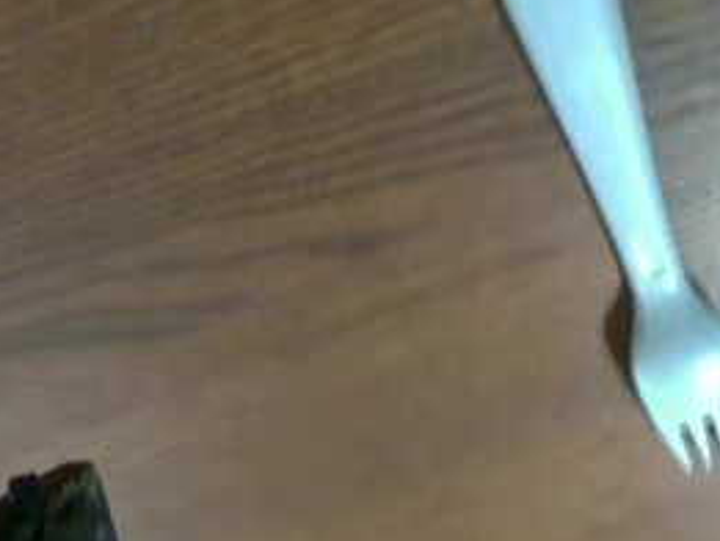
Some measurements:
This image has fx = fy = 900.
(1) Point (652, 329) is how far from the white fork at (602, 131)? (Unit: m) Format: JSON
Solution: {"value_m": 0.048}
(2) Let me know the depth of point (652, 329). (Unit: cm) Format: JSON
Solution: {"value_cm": 19.5}
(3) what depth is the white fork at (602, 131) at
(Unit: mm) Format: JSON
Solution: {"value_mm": 177}
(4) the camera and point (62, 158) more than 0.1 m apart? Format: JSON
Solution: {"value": true}
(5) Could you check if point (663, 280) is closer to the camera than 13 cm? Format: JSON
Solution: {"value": false}
